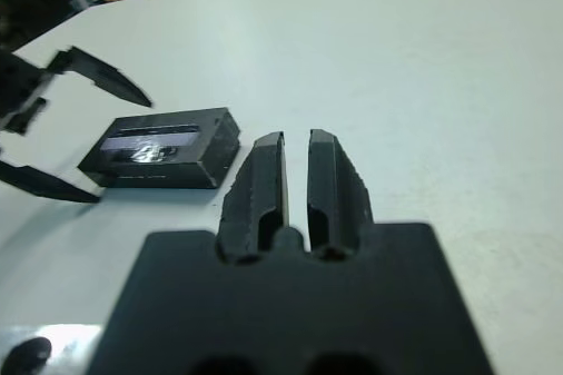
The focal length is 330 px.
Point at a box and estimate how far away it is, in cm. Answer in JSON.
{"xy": [176, 150], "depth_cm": 22.9}
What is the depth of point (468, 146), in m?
0.203
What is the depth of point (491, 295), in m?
0.140
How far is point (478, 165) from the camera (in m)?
0.191
